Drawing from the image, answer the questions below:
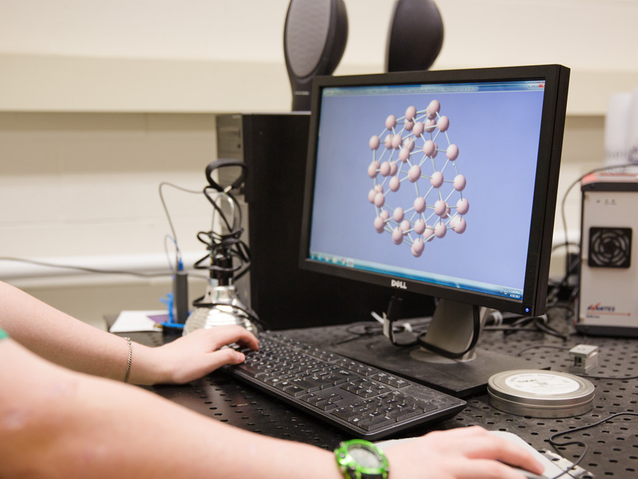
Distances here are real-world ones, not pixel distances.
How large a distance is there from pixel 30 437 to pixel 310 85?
92 centimetres

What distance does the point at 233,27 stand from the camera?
1.88 metres

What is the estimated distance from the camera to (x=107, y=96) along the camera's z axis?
1.74m

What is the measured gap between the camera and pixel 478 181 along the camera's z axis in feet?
2.65

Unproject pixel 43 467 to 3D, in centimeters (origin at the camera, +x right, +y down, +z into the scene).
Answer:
(-18, 15, 42)

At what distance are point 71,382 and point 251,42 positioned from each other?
63.9 inches

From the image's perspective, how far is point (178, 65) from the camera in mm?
1793

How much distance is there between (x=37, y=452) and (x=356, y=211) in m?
0.64

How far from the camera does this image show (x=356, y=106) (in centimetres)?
98

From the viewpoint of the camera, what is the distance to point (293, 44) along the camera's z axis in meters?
1.23

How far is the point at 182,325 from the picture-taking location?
44.8 inches

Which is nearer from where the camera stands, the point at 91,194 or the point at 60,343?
the point at 60,343

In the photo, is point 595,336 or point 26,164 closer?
point 595,336

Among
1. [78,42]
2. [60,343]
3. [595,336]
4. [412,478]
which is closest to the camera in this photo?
[412,478]

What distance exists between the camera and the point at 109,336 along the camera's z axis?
844 millimetres

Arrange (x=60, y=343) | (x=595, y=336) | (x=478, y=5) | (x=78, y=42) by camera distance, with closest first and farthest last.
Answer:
(x=60, y=343) < (x=595, y=336) < (x=78, y=42) < (x=478, y=5)

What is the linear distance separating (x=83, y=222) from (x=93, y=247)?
0.25 ft

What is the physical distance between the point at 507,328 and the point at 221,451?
78 cm

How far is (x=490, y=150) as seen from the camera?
0.79 metres

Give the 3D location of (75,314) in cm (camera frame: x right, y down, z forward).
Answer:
(-71, 22, 186)

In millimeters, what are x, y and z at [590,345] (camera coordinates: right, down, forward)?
(410, 161, 931)

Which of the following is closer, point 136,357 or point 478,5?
point 136,357

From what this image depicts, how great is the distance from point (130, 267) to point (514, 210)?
4.30 feet
